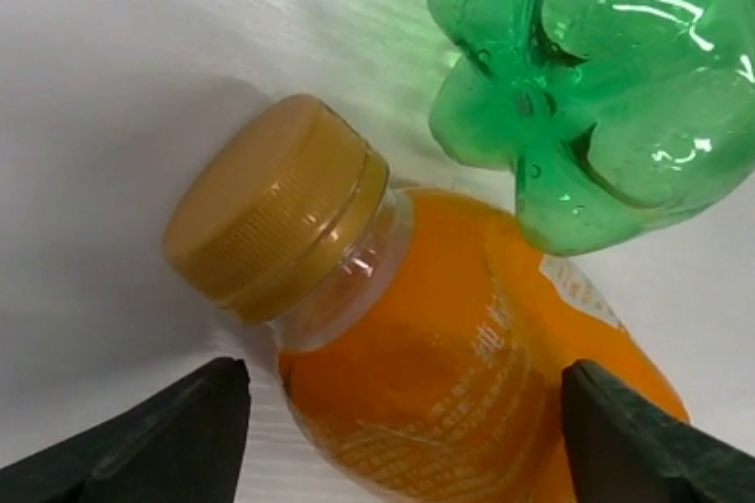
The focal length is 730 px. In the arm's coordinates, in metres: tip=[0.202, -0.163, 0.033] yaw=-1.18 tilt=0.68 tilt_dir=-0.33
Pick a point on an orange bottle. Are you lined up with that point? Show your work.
Orange bottle: pixel (475, 434)
Where the gripper would land if lowered vertically: (404, 374)
Error right in the image ≈ -0.001 m
Error up in the image ≈ 0.003 m
Image right, in the arm's axes = (cos(yaw), sin(yaw)) = (cos(-1.18), sin(-1.18)) = (0.381, -0.925)
Image up, in the arm's axes = (-sin(yaw), cos(yaw)) = (0.925, 0.381)
Move = error right × image right + error up × image up = -0.001 × (0.381, -0.925) + 0.003 × (0.925, 0.381) = (0.002, 0.002) m
Target = tip + move = (0.202, -0.163) + (0.002, 0.002) = (0.204, -0.161) m
Length of the move = √(0.002² + 0.002²) = 0.003 m
Lined up (within 0.02 m)? 0.003 < 0.02, so yes
